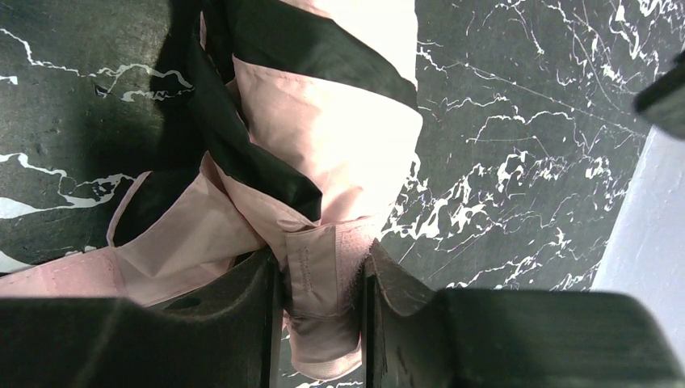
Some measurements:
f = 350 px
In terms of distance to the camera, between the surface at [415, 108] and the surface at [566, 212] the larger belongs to the surface at [566, 212].
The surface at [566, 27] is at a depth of 26.4 cm.
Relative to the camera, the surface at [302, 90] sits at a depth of 9.0 cm.
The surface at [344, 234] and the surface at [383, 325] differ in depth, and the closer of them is the surface at [383, 325].
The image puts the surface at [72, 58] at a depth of 10.0 cm.
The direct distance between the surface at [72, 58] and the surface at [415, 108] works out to 10.2 cm.
